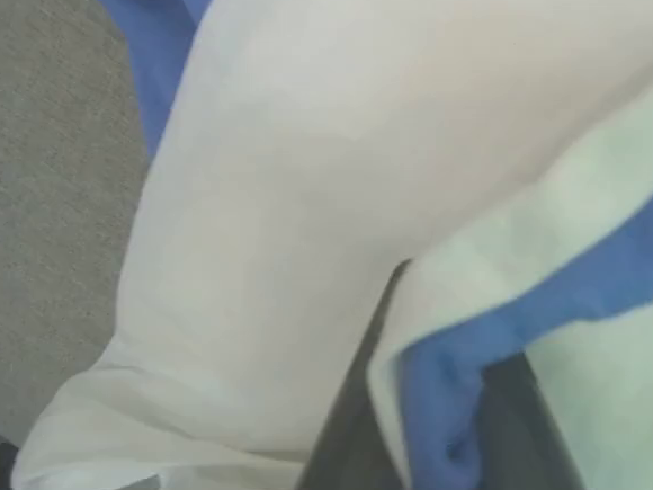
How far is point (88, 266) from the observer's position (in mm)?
163

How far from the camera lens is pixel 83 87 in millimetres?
156

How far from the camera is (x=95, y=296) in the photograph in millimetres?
165

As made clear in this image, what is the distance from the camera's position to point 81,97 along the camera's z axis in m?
0.157

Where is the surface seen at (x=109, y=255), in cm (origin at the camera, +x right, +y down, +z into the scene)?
(-5.8, 0.3, 16.2)

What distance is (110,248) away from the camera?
16.1 centimetres

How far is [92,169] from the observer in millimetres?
158

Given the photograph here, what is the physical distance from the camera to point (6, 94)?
16.2 centimetres

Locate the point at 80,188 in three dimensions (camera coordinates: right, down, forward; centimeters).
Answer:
(-6.5, -1.5, 16.0)

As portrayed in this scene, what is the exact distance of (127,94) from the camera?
154mm
